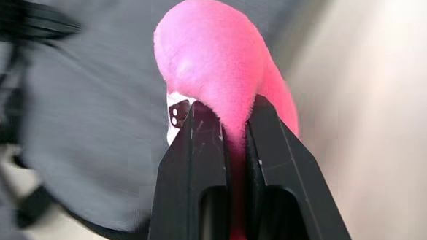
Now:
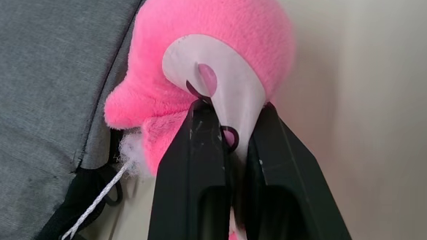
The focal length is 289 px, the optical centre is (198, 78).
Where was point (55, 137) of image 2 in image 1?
hidden
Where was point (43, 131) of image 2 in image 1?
hidden
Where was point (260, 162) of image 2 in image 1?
on the gripper
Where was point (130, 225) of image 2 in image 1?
hidden
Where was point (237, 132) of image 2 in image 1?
moved
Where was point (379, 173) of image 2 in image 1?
out of view
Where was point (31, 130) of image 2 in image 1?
hidden
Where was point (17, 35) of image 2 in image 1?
hidden
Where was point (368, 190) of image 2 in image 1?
out of view
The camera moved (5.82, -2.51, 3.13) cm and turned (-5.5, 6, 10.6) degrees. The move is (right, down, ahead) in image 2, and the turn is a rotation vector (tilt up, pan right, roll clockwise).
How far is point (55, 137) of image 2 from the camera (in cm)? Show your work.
Match in image 1: hidden, so can't triangulate
Depth ≈ 13.2 cm
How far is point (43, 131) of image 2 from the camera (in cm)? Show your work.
Match in image 1: hidden, so can't triangulate
Depth ≈ 13.6 cm
